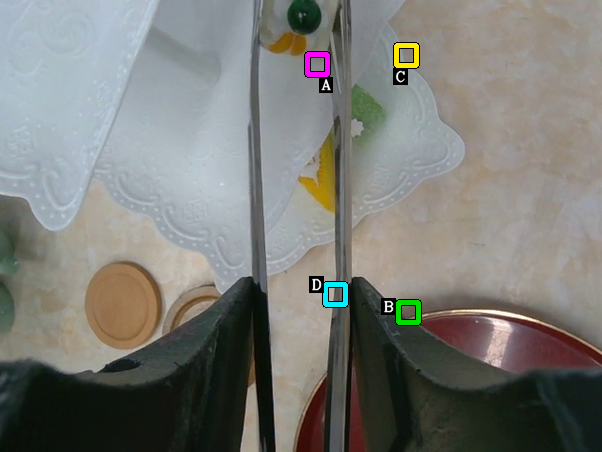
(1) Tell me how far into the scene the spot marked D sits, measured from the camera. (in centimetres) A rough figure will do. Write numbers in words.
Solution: Thirty-six centimetres.
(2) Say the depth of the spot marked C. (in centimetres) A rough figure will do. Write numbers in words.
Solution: Thirty-five centimetres.
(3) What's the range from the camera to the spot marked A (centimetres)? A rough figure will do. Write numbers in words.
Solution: Twenty-two centimetres.
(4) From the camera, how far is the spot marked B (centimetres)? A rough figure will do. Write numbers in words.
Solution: Thirty-five centimetres.
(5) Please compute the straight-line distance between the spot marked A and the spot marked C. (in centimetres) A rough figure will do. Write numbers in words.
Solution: Seventeen centimetres.
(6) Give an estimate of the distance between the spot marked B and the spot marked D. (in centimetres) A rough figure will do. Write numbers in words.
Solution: Seven centimetres.
